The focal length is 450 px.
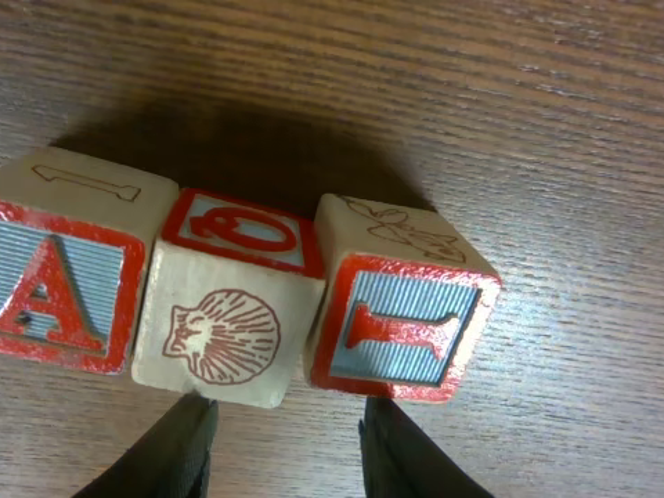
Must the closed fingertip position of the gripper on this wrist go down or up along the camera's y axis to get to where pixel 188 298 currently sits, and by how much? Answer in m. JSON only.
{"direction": "up", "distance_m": 0.026}

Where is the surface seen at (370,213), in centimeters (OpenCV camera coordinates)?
(0.8, -0.7, 9.5)

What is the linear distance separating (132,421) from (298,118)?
0.10 m

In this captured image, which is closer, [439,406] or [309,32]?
[309,32]

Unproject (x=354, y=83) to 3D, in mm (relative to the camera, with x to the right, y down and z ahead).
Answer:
(4, -34, 92)

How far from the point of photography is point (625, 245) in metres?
0.12

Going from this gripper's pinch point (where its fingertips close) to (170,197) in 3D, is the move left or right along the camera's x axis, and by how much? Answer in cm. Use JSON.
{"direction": "left", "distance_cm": 2.1}

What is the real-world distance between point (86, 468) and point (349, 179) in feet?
0.38

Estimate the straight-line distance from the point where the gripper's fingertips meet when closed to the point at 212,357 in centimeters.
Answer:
2.4

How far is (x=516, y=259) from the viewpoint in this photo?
0.12 meters

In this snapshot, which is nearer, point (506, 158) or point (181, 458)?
point (181, 458)

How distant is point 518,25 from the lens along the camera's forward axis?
92 millimetres

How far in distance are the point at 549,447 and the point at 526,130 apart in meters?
0.10

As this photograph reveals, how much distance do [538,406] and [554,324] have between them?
1.14 inches

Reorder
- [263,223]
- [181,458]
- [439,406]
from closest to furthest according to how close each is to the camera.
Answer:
[181,458] → [263,223] → [439,406]

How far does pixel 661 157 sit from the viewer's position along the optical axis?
109 millimetres

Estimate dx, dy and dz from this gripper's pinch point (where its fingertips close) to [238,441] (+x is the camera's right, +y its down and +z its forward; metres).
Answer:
(-0.017, 0.022, 0.036)

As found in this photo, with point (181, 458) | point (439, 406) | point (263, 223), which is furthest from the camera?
point (439, 406)

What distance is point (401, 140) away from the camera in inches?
3.88

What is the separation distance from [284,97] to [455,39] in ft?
0.12

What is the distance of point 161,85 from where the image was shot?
86 millimetres

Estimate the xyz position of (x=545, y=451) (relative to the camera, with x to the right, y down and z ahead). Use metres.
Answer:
(0.066, 0.064, 0.148)

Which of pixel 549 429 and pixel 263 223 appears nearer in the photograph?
pixel 263 223

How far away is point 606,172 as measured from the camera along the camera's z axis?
0.11m

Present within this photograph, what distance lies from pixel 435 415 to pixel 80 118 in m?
0.12

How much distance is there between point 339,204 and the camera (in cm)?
9.6

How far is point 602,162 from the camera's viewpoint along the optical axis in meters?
0.11
